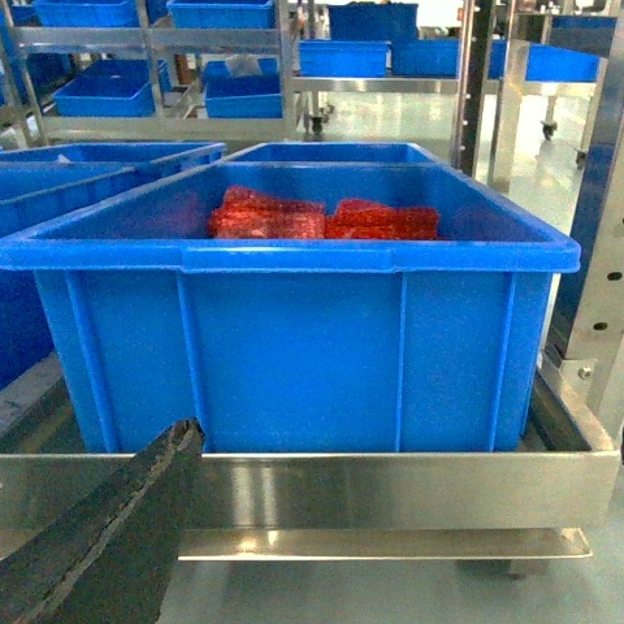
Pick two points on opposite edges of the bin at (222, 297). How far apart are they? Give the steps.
True span ≈ 31.2 cm
Opposite edges: (42, 299), (548, 296)
Span in the image = √((548 - 42)² + (299 - 296)²) = 506 px
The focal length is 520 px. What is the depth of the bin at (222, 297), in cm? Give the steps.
Distance from the camera = focal length × true span / span in the image = 520 × 31.2 / 506 = 32.1 cm
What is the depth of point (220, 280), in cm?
31.0
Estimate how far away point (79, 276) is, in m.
0.310
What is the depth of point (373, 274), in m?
0.310
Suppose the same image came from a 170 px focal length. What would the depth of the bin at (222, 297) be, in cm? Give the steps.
Distance from the camera = focal length × true span / span in the image = 170 × 31.2 / 506 = 10.5 cm
